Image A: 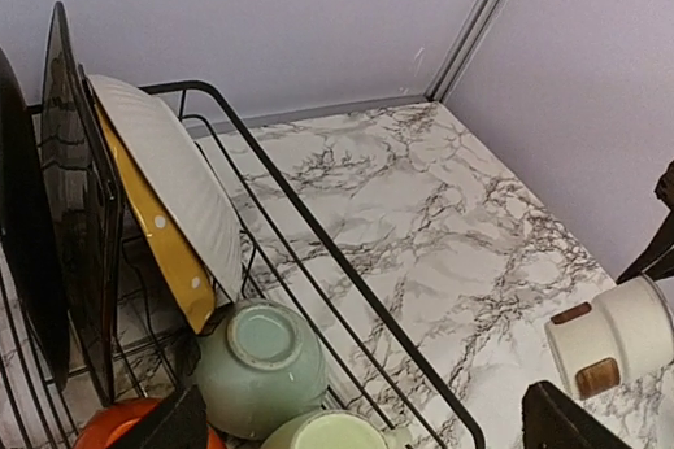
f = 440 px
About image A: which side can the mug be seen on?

right

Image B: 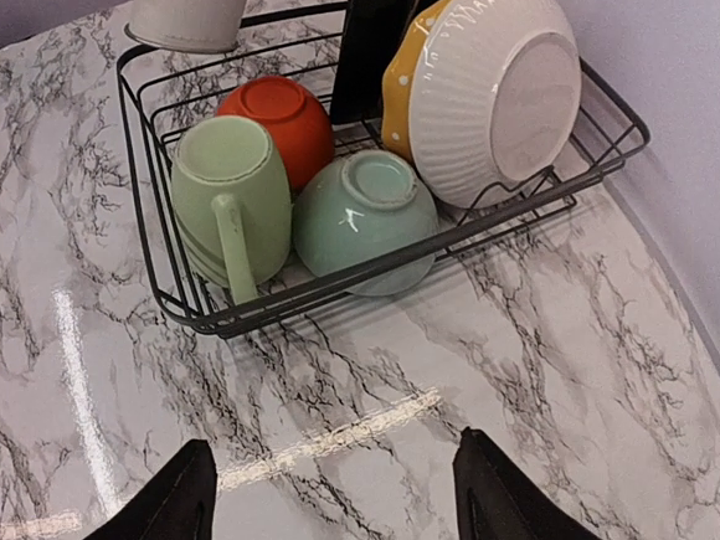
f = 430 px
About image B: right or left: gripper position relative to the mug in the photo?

right

